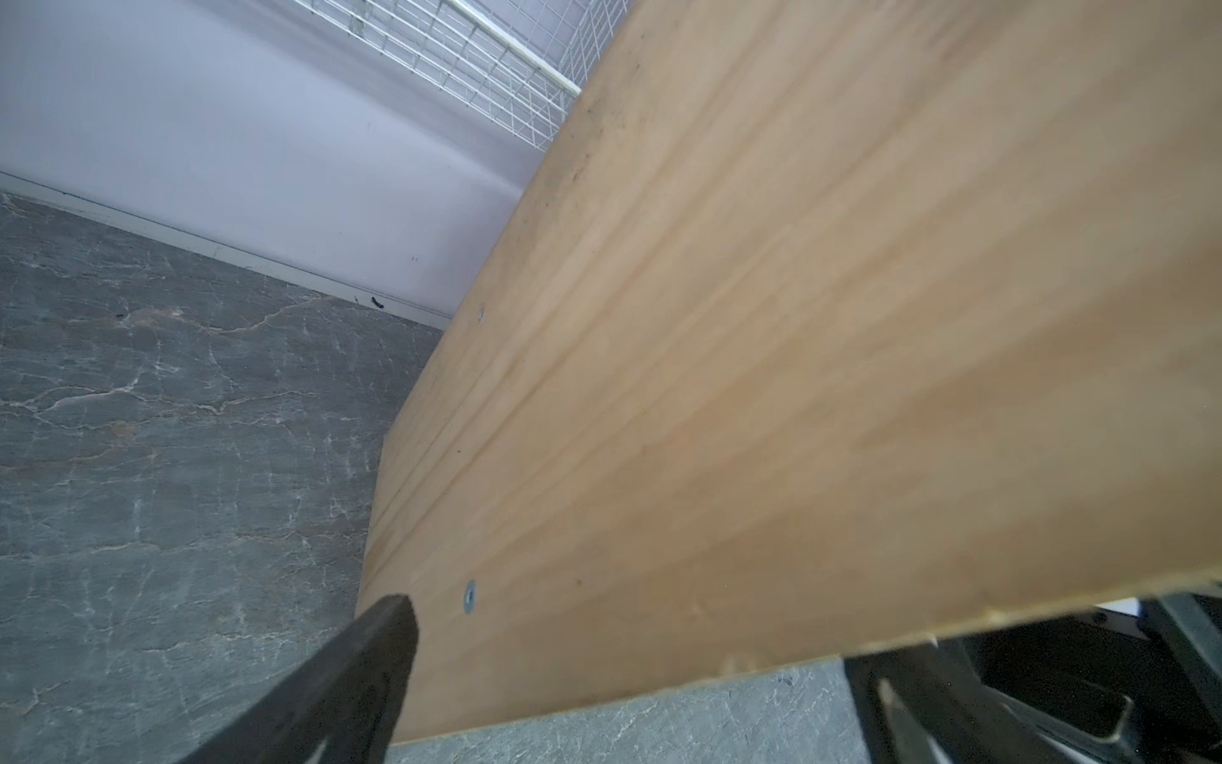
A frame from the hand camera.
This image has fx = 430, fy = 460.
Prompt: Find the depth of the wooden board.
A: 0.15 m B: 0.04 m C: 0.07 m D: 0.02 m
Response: C

